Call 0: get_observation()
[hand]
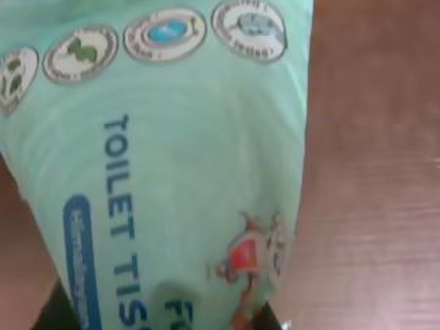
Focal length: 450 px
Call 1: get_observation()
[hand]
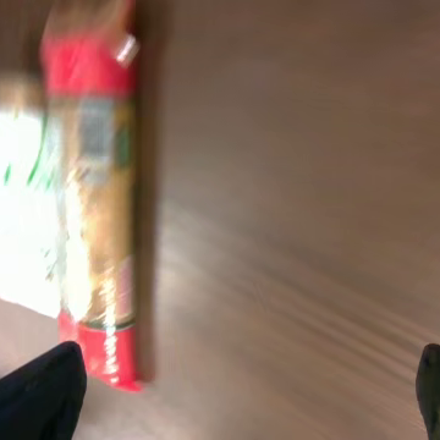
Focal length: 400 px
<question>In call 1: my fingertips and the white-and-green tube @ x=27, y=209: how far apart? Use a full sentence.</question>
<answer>The straight-line distance between the gripper tips and the white-and-green tube @ x=27, y=209 is 322 millimeters.</answer>
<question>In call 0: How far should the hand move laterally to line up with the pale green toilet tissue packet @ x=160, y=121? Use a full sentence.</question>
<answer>Relative to the jaws, the side-to-side position of the pale green toilet tissue packet @ x=160, y=121 is 1 millimeter right.</answer>
